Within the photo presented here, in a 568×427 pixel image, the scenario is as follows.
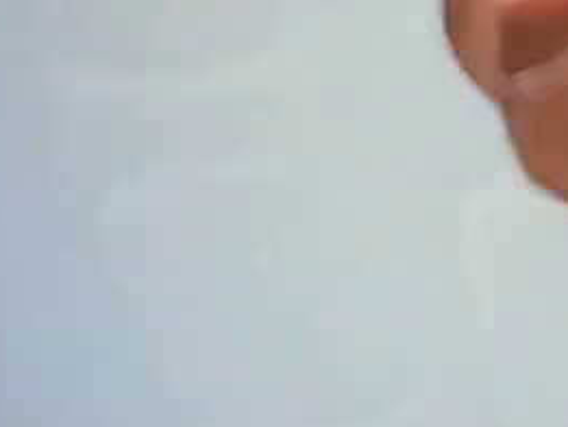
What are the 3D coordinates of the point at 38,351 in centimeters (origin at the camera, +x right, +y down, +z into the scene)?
(-6.4, 3.5, 27.0)

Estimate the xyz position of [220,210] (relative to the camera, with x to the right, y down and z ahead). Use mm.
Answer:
(-18, -1, 291)

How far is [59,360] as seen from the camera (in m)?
0.271

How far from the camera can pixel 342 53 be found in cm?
31.0

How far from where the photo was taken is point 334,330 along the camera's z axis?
29.2 cm

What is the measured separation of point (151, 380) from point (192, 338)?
0.051 ft

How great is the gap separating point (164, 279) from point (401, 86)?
0.096m

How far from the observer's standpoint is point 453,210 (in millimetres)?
307

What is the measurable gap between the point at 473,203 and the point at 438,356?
0.159ft

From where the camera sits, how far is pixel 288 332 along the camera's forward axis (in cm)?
28.9

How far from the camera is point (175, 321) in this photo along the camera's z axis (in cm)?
28.1

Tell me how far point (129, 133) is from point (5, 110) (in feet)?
0.112

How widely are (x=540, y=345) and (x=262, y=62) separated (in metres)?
0.122

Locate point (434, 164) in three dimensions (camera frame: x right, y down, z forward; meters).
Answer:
(0.047, -0.015, 0.309)

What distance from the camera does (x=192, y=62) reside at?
0.978ft

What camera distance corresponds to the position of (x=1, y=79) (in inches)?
11.09

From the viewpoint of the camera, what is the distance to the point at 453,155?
0.311 meters

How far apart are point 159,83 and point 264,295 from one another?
6.9 cm
